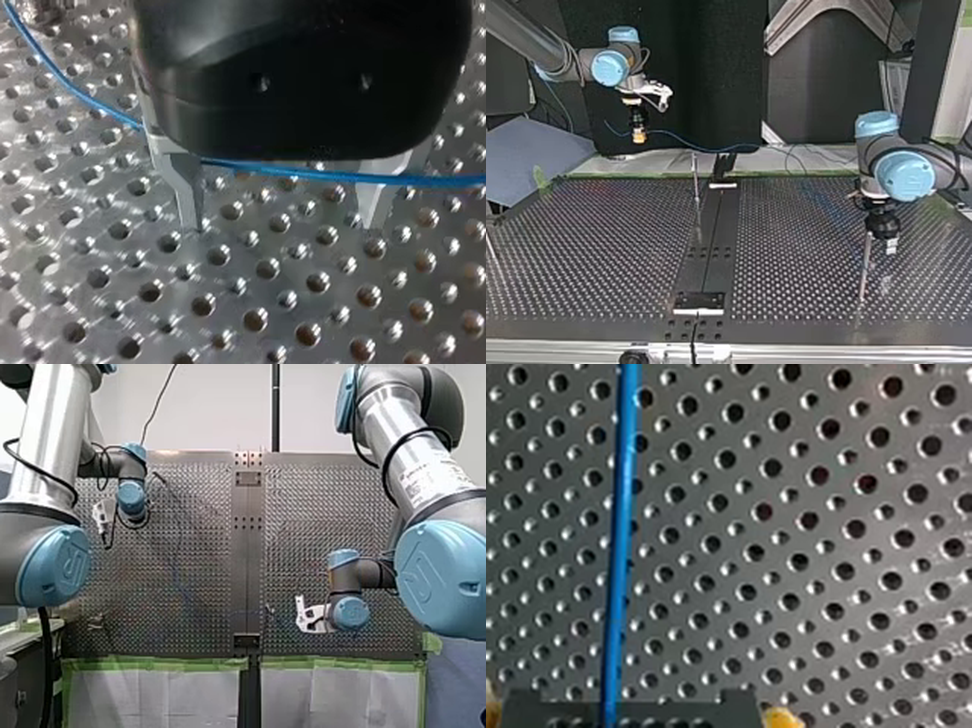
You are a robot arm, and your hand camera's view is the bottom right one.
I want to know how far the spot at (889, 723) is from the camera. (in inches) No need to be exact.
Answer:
The depth is 15 inches.
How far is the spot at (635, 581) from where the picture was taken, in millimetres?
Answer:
About 380 millimetres.
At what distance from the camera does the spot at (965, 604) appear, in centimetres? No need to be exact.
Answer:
I'd estimate 36 centimetres.
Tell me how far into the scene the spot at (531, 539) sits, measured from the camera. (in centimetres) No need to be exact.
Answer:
It's about 38 centimetres away.
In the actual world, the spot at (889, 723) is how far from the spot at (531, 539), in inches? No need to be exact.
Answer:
Looks like 8 inches.
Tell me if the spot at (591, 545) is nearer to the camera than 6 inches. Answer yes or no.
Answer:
no
